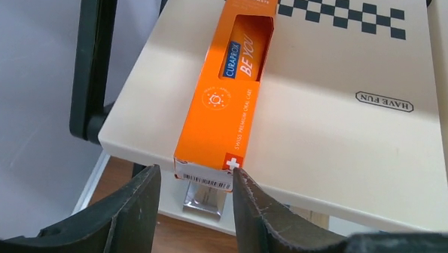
Operator: Which side of the frame, right or left, holds the checkered strip?
Robot: Right.
Operator: Which half of the photo, right or left, would you crop off to get rid of the checkered strip?
Robot: Right.
